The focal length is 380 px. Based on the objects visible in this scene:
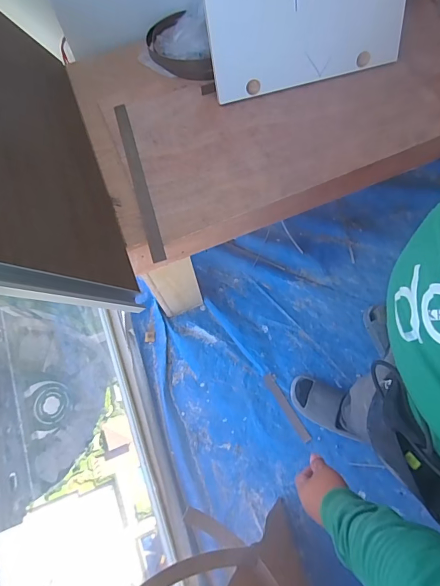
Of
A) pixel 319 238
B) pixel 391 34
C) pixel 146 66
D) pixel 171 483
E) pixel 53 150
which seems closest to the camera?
pixel 53 150

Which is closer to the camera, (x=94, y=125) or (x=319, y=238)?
(x=94, y=125)

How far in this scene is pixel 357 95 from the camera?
35.55 inches

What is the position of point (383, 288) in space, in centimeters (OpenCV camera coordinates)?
(59.6, -2.4, 139.5)

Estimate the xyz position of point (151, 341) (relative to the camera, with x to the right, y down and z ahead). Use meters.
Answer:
(-0.245, 0.167, 1.369)

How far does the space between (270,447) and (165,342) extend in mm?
483

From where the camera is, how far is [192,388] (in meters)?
1.312

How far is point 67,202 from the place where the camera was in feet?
2.230

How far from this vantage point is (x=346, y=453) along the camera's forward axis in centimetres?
122.7

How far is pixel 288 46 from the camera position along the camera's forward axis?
0.833 m

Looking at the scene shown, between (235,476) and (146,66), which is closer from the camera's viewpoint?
(146,66)

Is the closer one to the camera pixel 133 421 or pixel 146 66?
pixel 146 66

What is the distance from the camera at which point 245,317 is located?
1.384 metres

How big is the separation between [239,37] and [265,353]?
0.956 m

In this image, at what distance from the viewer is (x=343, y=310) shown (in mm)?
1378

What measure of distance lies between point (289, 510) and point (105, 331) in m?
0.798

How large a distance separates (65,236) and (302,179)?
20.06 inches

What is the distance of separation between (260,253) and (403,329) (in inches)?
44.48

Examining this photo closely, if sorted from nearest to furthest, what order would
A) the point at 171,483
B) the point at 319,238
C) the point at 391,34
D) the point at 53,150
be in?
the point at 53,150
the point at 391,34
the point at 171,483
the point at 319,238

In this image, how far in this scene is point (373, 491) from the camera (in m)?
1.196

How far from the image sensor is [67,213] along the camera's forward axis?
0.660m

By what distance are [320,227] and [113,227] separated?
3.107 feet

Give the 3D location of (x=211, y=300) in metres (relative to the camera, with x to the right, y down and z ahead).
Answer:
(-0.032, 0.021, 1.388)
